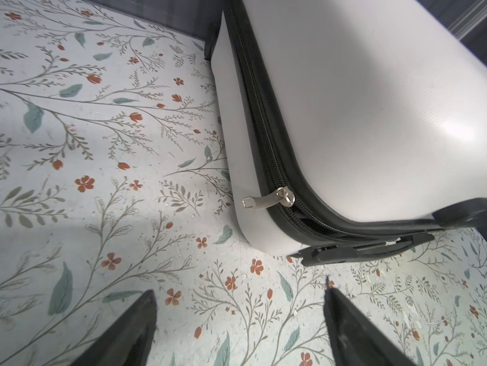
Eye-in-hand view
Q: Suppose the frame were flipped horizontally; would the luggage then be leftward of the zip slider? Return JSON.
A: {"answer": "yes"}
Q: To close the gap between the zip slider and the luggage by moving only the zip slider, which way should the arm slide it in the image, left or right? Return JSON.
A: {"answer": "right"}
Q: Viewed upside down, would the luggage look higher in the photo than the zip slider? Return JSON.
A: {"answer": "no"}
